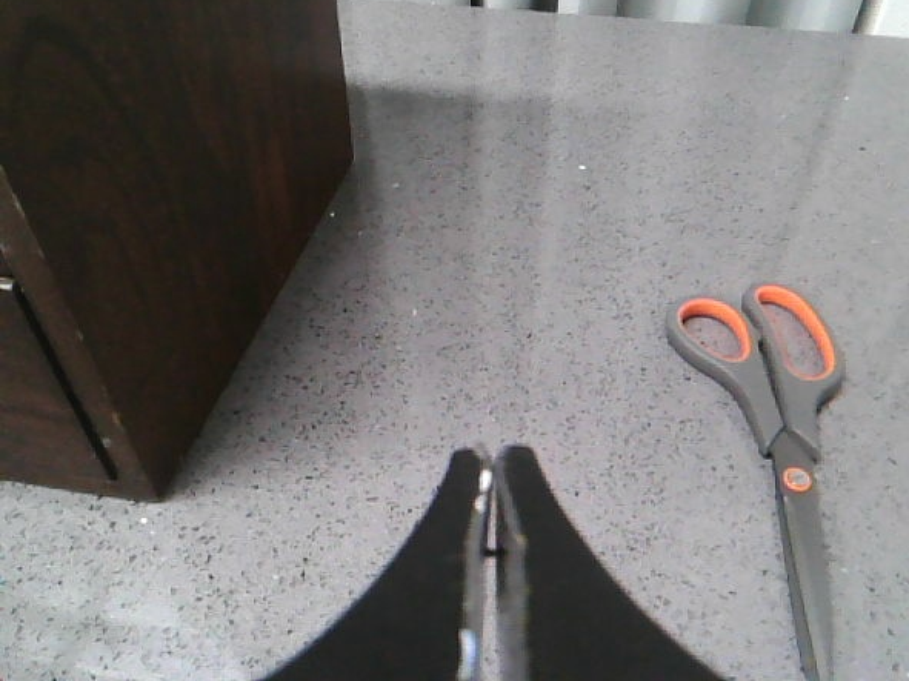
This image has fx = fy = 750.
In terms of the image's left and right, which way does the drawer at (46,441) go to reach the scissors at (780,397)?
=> Right.
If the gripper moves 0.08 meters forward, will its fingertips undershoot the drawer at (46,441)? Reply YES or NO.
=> YES.
